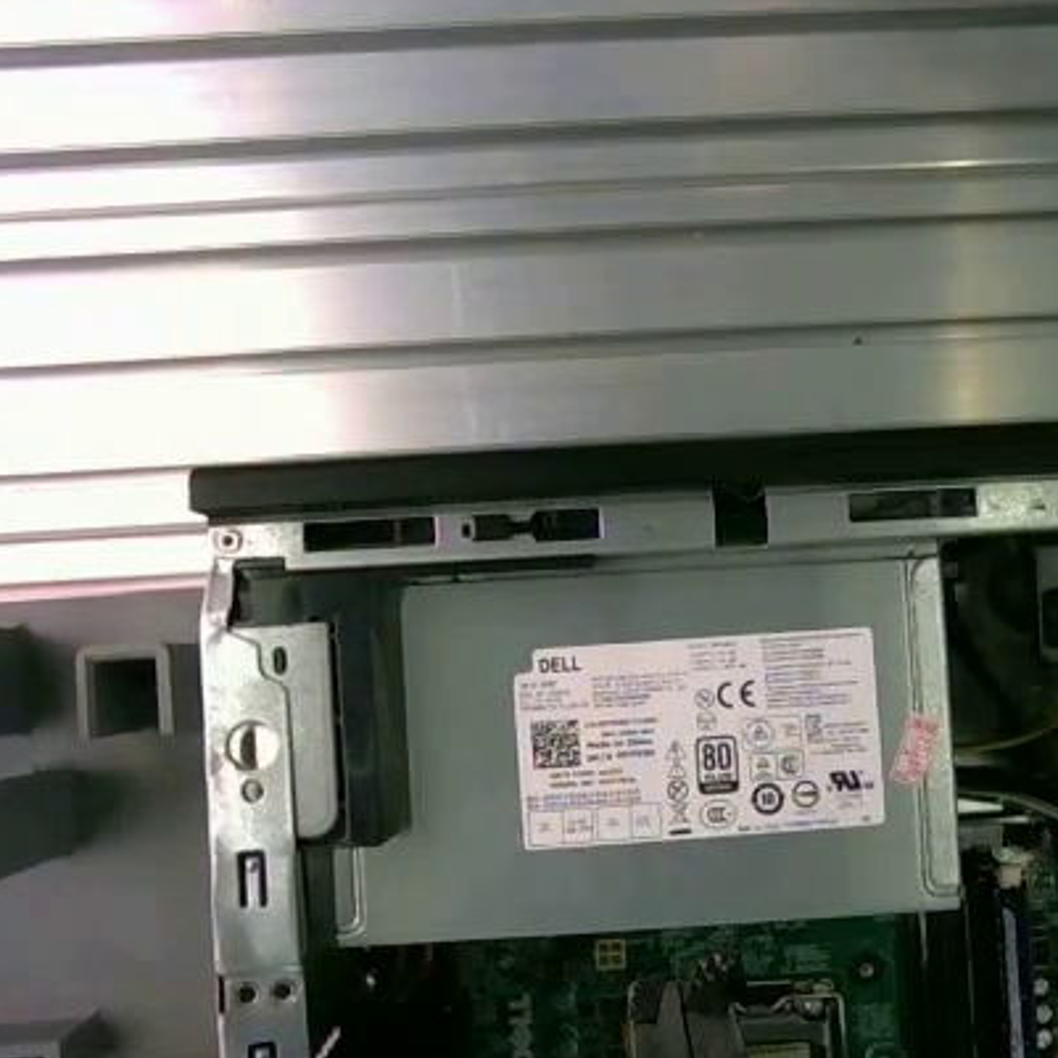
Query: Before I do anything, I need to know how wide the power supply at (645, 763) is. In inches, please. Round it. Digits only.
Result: 3
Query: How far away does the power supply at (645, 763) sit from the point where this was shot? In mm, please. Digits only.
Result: 223
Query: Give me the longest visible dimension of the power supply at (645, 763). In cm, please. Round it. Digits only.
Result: 11
